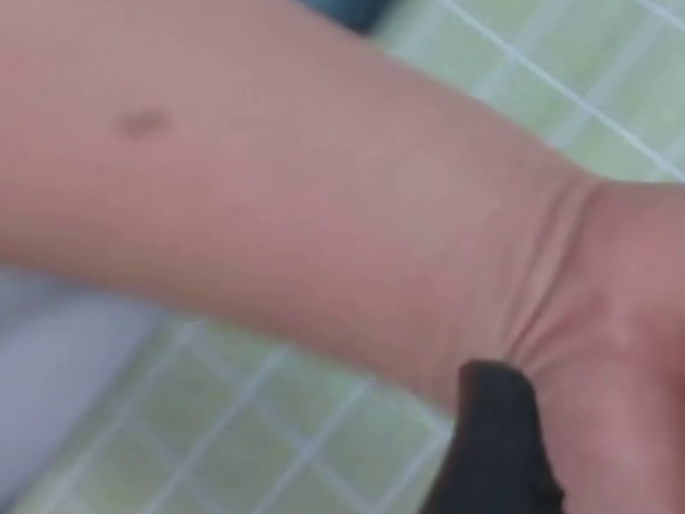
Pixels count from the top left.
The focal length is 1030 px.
**Question:** Estimate how far from the lens pixel [646, 62] is.
**Answer:** approximately 42.7 cm

**Question:** For this image, is pixel [496, 487] less than 19 cm away from the camera?
**Answer:** yes

**Question:** Camera distance of pixel [424, 477]?
**Answer:** approximately 45.9 cm

**Question:** Which is further off, pixel [310, 506] or pixel [533, 506]?
**Answer:** pixel [310, 506]

